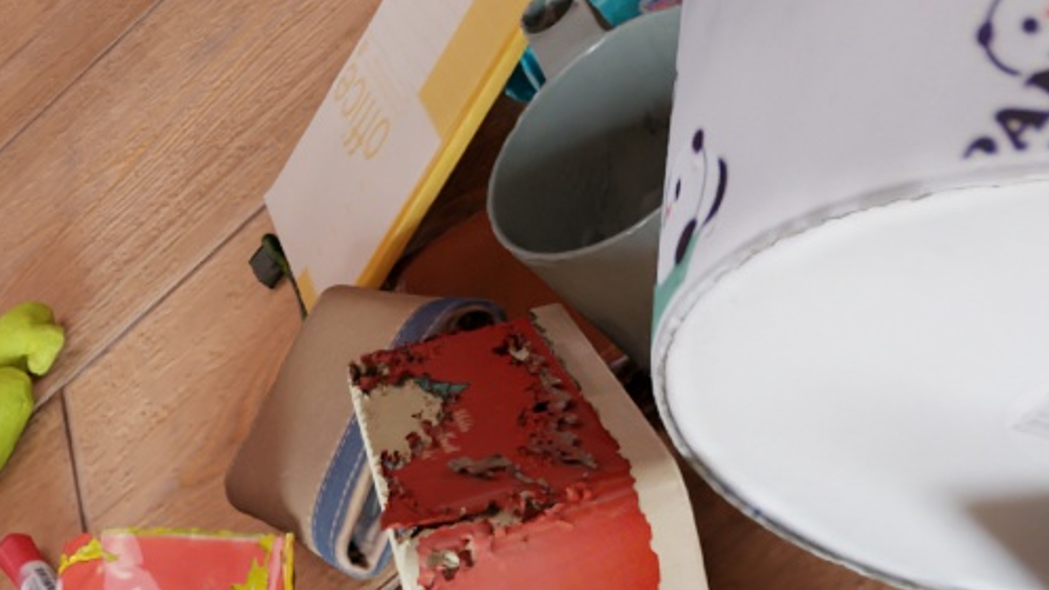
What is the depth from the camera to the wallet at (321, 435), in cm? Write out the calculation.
Edge pixels: (473, 298), (343, 575)
Actual span parallel to the image plane ≈ 9.7 cm
Span in pixels = √((473 − 343)² + (575 − 298)²) = 306 px
Focal length ≈ 1930 px
Distance from the camera = focal length × actual span ÷ span in pixels = 1930 × 9.7 ÷ 306 = 61.2 cm
